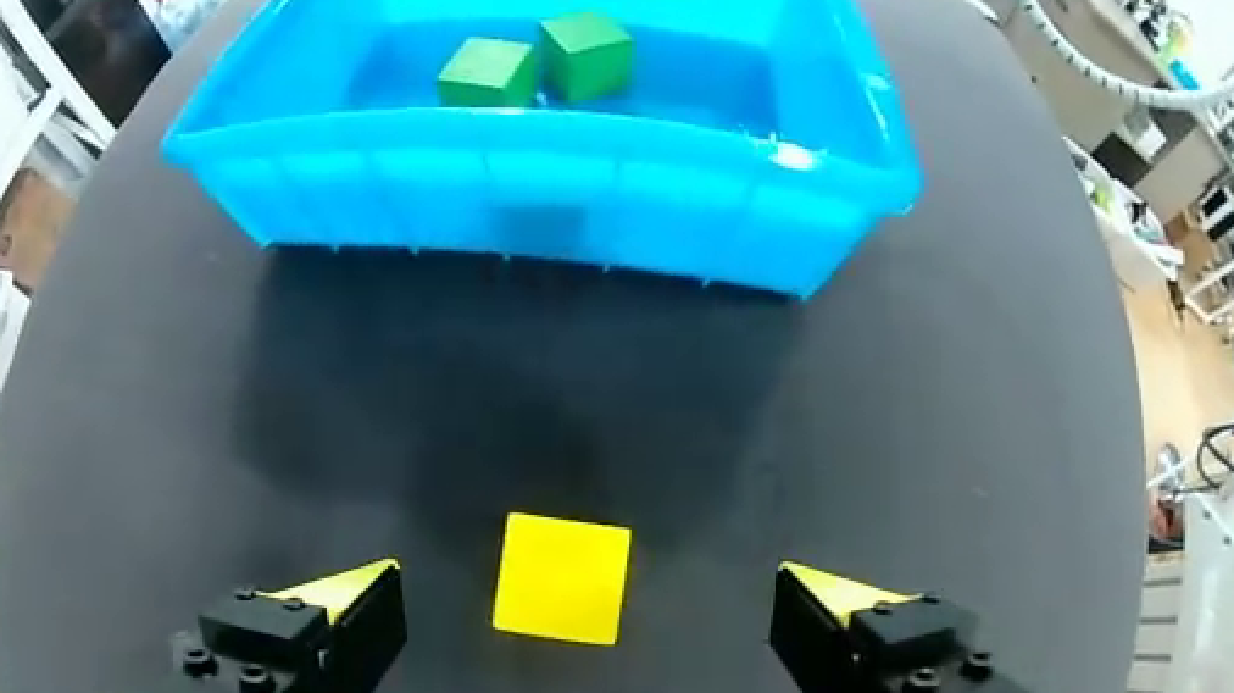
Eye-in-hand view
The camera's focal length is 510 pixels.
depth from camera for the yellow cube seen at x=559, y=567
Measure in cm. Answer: 11.9 cm
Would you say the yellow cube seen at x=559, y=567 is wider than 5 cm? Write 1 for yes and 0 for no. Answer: 0
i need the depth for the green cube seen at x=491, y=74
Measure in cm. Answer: 16.2 cm
